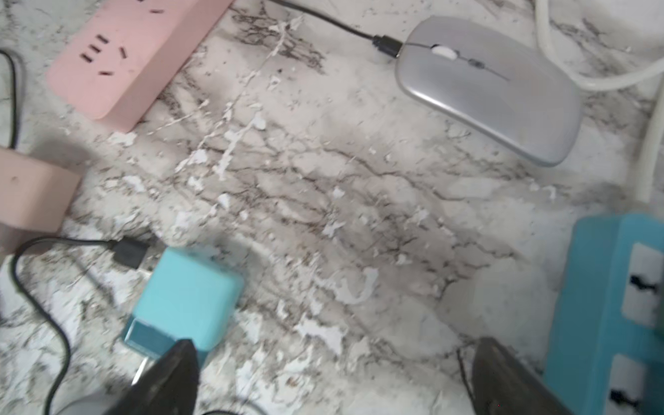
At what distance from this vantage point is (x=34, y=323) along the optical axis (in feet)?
0.600

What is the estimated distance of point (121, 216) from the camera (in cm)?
19.0

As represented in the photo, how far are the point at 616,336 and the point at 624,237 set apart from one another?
0.044 m

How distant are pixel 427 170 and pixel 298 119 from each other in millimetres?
82

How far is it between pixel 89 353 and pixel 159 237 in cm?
6.4

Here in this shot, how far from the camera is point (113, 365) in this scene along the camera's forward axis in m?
0.182

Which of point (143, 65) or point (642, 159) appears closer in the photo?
point (143, 65)

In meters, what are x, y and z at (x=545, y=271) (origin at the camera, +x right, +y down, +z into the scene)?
(0.120, 0.033, 0.196)

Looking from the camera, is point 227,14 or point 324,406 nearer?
point 324,406

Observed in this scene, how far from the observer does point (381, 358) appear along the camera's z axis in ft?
0.614

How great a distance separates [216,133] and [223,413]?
5.52 inches

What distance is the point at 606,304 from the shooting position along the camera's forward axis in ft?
0.550

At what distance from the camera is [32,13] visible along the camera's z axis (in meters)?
0.200

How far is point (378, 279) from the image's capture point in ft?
0.628

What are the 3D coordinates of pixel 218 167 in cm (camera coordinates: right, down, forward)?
(-6.6, -2.3, 19.4)

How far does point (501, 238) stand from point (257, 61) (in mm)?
176

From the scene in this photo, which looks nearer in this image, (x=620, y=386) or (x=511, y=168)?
(x=620, y=386)

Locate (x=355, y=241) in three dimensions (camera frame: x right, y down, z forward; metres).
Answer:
(0.013, 0.017, 0.193)

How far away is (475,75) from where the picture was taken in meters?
0.184

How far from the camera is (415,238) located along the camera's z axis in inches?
7.66

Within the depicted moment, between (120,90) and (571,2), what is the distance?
28.5 centimetres
